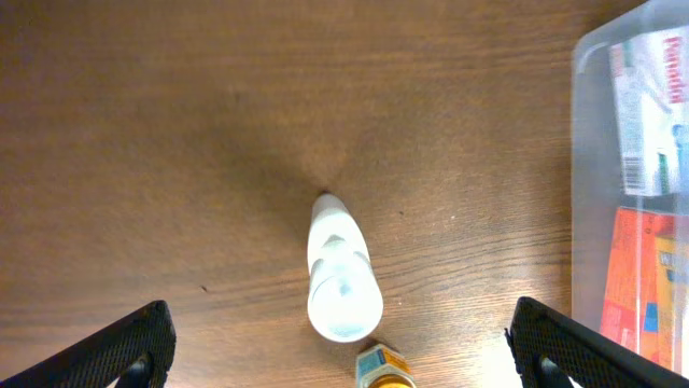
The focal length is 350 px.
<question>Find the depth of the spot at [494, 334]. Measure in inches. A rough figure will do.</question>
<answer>12</answer>
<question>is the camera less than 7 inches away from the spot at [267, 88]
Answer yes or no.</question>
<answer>No</answer>
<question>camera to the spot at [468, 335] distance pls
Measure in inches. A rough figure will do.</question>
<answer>12</answer>
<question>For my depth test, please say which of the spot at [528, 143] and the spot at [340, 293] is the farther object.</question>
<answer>spot at [528, 143]</answer>
